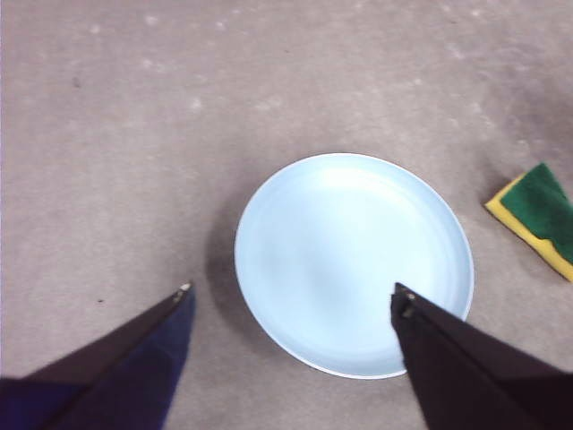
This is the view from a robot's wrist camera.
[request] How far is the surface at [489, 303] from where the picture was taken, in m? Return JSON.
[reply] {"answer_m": 0.365}
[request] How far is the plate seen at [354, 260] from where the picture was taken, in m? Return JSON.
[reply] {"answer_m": 0.369}
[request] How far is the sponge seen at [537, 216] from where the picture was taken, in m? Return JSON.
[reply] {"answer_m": 0.376}
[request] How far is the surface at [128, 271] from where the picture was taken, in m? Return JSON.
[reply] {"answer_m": 0.353}
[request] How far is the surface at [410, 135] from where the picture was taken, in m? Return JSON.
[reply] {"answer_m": 0.446}
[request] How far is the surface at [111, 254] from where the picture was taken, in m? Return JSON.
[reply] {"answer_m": 0.359}
